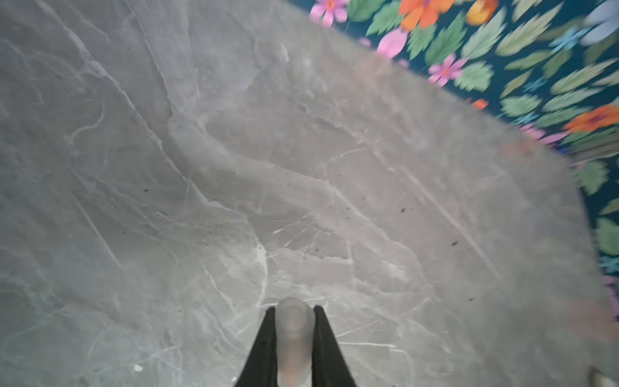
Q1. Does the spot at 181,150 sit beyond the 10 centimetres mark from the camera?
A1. yes

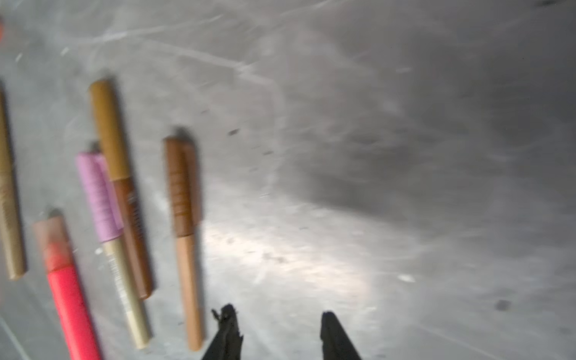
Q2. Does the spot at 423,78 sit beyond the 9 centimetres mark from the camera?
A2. yes

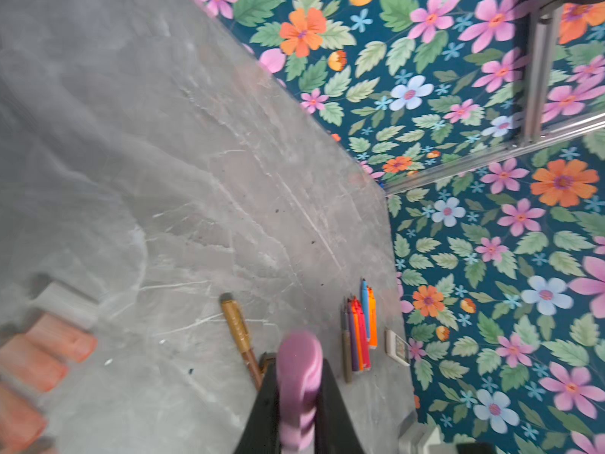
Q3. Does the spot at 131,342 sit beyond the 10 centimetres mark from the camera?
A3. yes

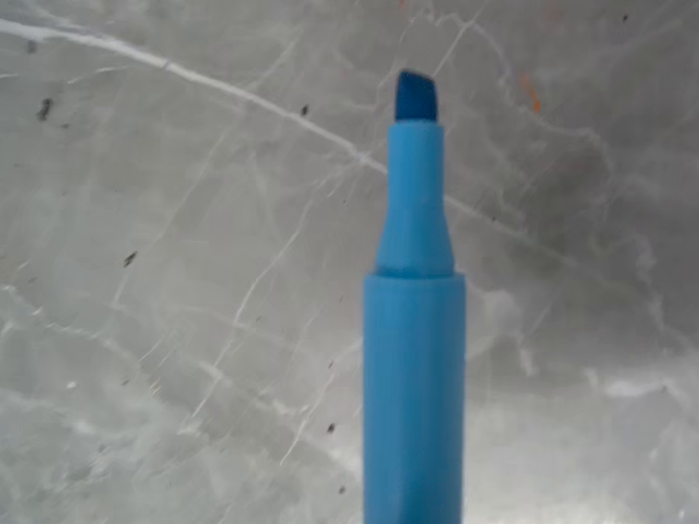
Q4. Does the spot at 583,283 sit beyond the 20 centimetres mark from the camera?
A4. no

